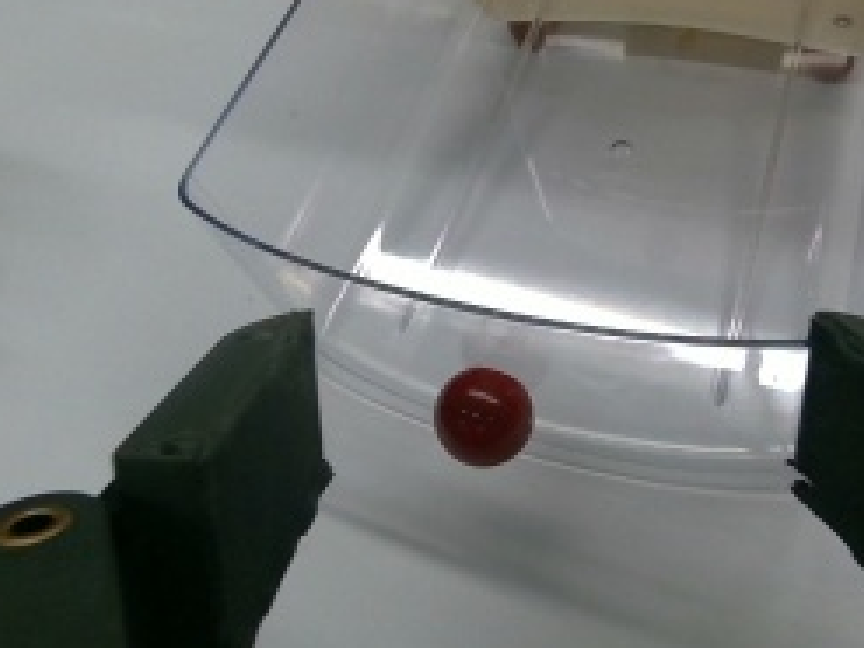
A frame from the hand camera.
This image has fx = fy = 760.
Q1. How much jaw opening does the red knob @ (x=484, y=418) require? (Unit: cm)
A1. About 1.6 cm across.

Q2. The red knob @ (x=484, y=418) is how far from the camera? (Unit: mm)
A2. It's roughly 125 mm from the lens.

